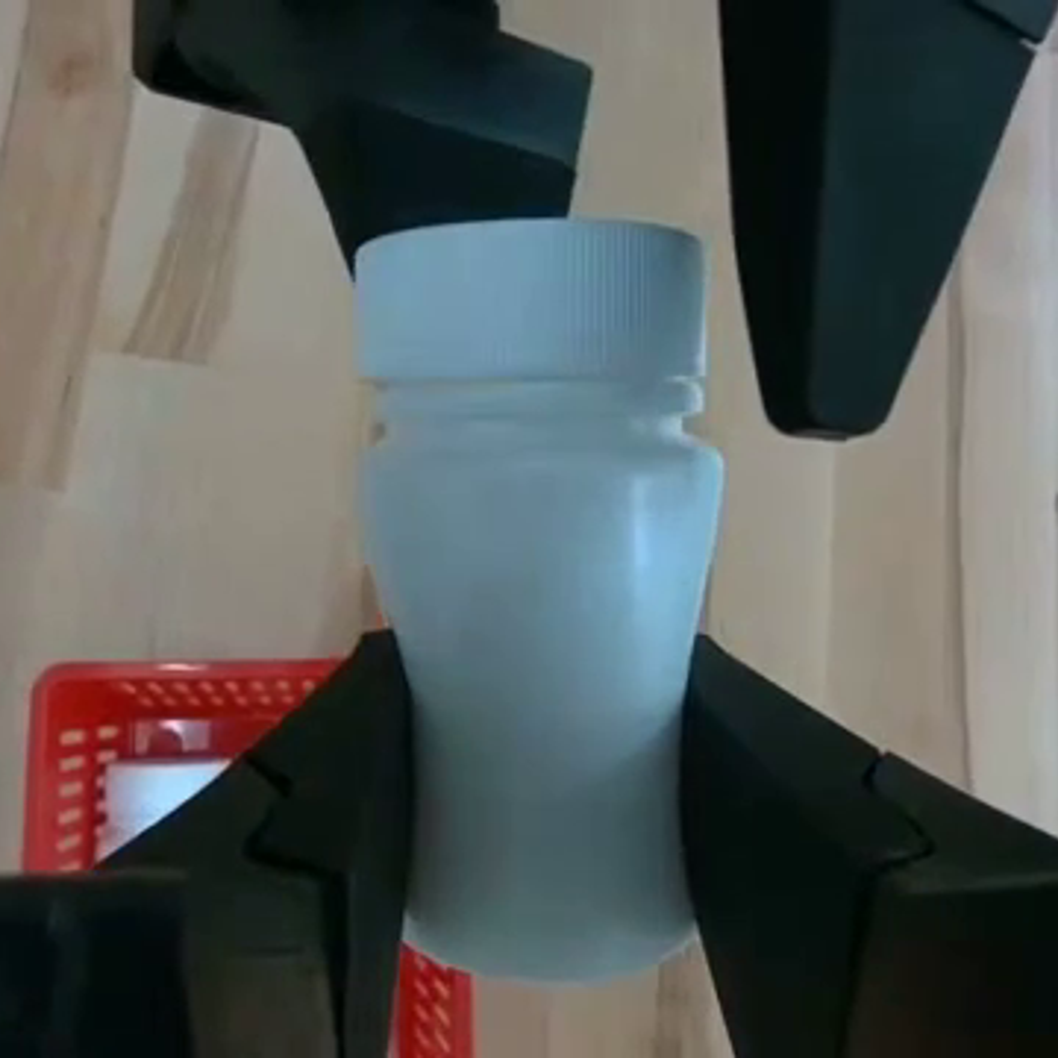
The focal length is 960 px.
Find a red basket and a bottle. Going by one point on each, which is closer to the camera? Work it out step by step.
Red basket: pixel (121, 709), depth ≈ 26.5 cm
Bottle: pixel (545, 486), depth ≈ 8.5 cm
Compare the depths: 8.5 < 26.5
Closer: bottle
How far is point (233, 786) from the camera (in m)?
0.07
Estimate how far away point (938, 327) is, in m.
0.36
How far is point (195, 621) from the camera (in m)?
0.31
